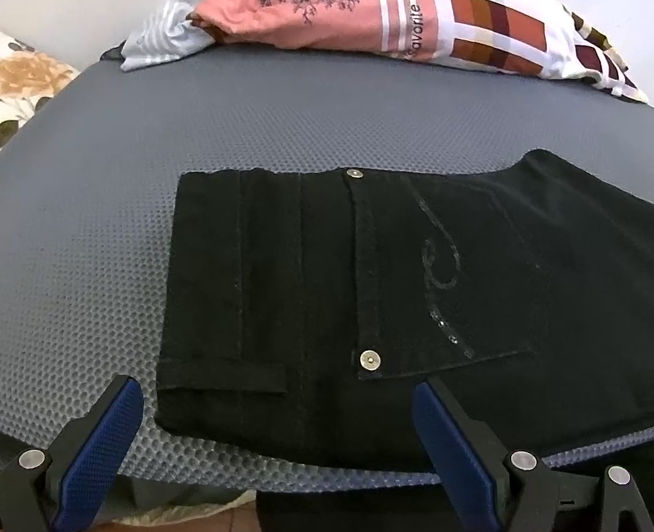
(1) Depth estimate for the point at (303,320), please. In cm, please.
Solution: 17.0 cm or so.
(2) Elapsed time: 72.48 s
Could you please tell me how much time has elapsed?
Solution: 72.48 s
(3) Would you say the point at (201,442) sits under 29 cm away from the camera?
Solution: Yep
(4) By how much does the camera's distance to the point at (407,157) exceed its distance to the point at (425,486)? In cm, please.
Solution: Roughly 15.9 cm.
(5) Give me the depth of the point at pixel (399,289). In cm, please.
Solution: I'd say 19.3 cm.
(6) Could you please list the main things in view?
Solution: Folded garment, padded surface, patterned fabric, gripper fingers
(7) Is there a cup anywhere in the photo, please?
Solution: No, there is no cup in the photo.
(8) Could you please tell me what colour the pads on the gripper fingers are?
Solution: The pads on the gripper fingers are blue.
